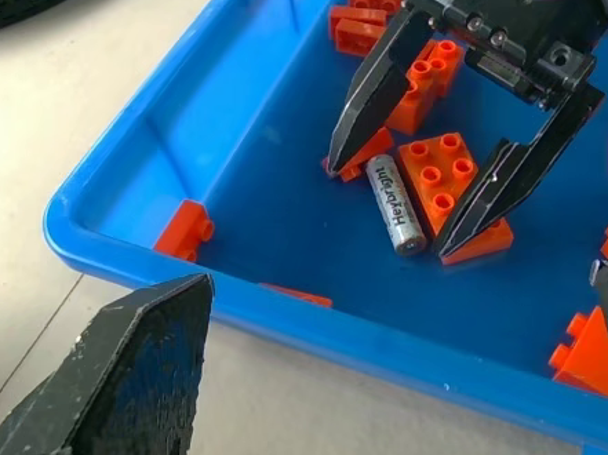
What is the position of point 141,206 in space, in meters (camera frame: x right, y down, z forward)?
(-0.061, -0.008, 0.213)

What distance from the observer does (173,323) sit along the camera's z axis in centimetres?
8.2

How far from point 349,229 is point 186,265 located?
0.288 ft

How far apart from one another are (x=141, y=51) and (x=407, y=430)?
0.250m

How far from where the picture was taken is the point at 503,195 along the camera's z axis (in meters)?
0.191

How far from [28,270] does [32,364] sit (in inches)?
1.83

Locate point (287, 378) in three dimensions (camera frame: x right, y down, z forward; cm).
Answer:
(-0.6, 5.8, 20.6)

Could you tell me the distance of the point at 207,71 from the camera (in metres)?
0.231

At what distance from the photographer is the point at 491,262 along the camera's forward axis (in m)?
0.216

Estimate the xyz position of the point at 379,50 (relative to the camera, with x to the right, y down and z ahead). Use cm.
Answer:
(3.1, -7.0, 21.8)

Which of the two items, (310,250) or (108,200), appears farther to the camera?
(310,250)

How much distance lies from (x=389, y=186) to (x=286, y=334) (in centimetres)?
10.1

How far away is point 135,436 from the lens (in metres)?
0.068

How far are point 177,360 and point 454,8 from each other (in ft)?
0.530

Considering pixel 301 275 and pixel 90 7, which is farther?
pixel 90 7

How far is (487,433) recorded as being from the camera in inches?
7.27

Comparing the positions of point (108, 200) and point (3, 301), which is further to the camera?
point (3, 301)

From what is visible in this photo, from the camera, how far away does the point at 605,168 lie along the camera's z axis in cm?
23.4

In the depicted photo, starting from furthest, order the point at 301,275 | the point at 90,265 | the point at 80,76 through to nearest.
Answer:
the point at 80,76
the point at 301,275
the point at 90,265

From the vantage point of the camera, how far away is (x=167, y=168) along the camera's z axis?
8.72 inches

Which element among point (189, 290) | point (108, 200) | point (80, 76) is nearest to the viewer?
point (189, 290)

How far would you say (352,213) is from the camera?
0.781 feet

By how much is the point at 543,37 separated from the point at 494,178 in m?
0.049
